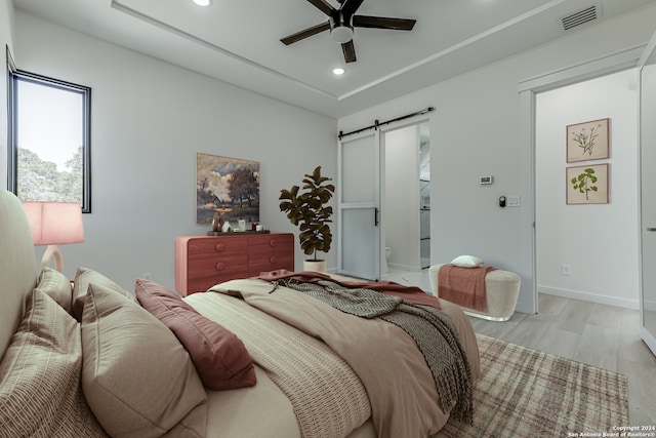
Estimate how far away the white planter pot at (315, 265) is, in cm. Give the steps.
Opposite edges: (303, 265), (325, 266)
Physical span ≈ 32.1 cm
Span in pixels = √((325 − 303)² + (266 − 265)²) = 22 px
Focal length ≈ 290 px
Depth = focal length × physical span ÷ span in pixels = 290 × 32.1 ÷ 22 = 423.1 cm
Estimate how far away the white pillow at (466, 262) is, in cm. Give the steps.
Opposite edges: (452, 260), (482, 263)
Physical span ≈ 34.4 cm
Span in pixels = √((482 − 452)² + (263 − 260)²) = 30 px
Depth = focal length × physical span ÷ span in pixels = 290 × 34.4 ÷ 30 = 332.5 cm
